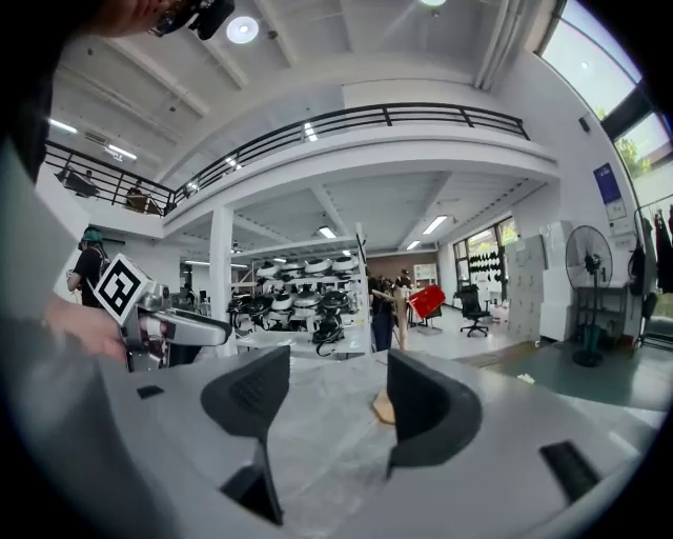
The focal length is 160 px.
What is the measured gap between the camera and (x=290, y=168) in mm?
1762

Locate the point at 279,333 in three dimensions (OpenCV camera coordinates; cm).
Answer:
(-99.4, 102.1, 236.5)

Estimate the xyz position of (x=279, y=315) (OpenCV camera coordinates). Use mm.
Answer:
(-726, 534, 1762)

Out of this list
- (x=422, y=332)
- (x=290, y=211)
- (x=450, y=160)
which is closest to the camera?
(x=450, y=160)

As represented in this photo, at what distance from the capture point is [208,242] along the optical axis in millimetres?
3941

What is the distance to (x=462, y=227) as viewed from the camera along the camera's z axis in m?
4.073

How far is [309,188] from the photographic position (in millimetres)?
2410

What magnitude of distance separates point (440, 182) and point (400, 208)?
118.4 cm

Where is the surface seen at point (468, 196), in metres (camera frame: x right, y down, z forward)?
(2.626, -1.518, 2.549)

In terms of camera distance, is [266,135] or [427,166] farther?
[266,135]

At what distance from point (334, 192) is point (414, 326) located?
12.451 feet

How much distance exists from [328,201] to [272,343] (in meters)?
2.410

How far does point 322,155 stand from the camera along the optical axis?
1.675 metres

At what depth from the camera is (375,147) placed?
154.0 cm

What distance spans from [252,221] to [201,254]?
3.286m

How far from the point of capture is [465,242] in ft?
13.830

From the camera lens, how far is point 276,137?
2.187 m

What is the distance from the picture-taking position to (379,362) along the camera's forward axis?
2.076 ft

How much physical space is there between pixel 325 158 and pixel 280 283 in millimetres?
1591

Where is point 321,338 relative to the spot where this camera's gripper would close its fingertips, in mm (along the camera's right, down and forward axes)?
(-222, 755, 1669)

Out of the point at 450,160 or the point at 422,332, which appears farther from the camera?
the point at 422,332

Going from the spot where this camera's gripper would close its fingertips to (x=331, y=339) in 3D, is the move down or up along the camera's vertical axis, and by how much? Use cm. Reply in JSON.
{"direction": "down", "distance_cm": 77.0}

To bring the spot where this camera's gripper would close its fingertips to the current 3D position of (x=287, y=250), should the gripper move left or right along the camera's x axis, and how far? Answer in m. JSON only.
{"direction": "left", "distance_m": 0.696}

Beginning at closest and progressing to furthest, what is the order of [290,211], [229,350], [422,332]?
[229,350], [290,211], [422,332]

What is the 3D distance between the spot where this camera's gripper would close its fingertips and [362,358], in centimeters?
70.2

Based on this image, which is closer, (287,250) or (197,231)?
(287,250)

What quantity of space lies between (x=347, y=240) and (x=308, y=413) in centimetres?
156.7
